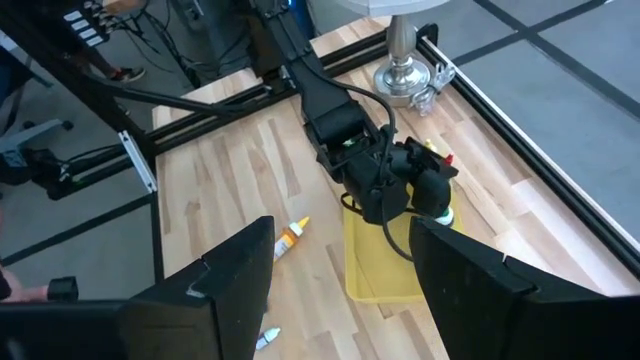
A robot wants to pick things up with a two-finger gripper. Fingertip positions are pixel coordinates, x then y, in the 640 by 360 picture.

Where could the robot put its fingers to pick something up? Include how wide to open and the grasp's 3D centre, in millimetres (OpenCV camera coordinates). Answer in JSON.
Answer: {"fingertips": [[286, 224], [308, 240]], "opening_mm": 56, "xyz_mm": [-40, 105, 620]}

